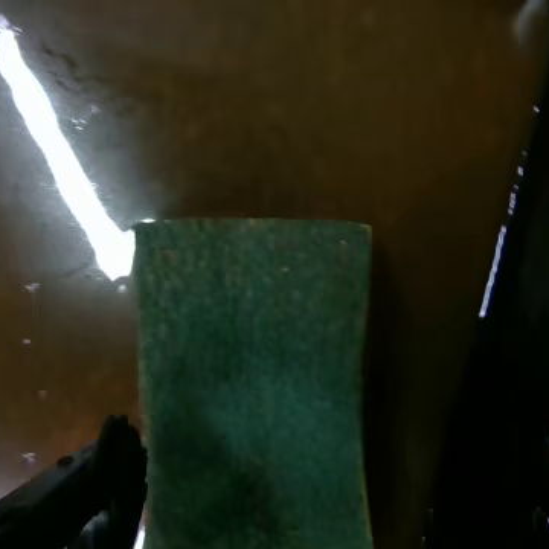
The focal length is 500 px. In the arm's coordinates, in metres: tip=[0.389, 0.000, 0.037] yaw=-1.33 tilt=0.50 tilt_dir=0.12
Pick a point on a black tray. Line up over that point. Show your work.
Black tray: pixel (295, 122)
Going straight down, the gripper lands at: (315, 429)
Error right in the picture ≈ -0.004 m
Error up in the picture ≈ 0.078 m
Picture right, in the arm's axes = (cos(yaw), sin(yaw)) = (cos(-1.33), sin(-1.33)) = (0.238, -0.971)
Picture up, in the arm's axes = (-sin(yaw), cos(yaw)) = (0.971, 0.238)
Move = error right · picture right + error up · picture up = -0.004 · (0.238, -0.971) + 0.078 · (0.971, 0.238) = (0.075, 0.022) m
Target = tip + move = (0.389, 0.000) + (0.075, 0.022) = (0.464, 0.022) m
Distance to move = √(0.075² + 0.022²) = 0.078 m
Lined up already (within 0.02 m)? 0.078 ≥ 0.02, so no
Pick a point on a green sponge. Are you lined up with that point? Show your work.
Green sponge: pixel (255, 383)
Going straight down, the gripper lands at: (315, 429)
Error right in the picture ≈ -0.013 m
Error up in the picture ≈ 0.010 m
Picture right, in the arm's axes = (cos(yaw), sin(yaw)) = (cos(-1.33), sin(-1.33)) = (0.238, -0.971)
Picture up, in the arm's axes = (-sin(yaw), cos(yaw)) = (0.971, 0.238)
Move = error right · picture right + error up · picture up = -0.013 · (0.238, -0.971) + 0.010 · (0.971, 0.238) = (0.007, 0.015) m
Target = tip + move = (0.389, 0.000) + (0.007, 0.015) = (0.396, 0.015) m
Distance to move = √(0.007² + 0.015²) = 0.017 m
Lined up (within 0.02 m)? 0.017 < 0.02, so yes
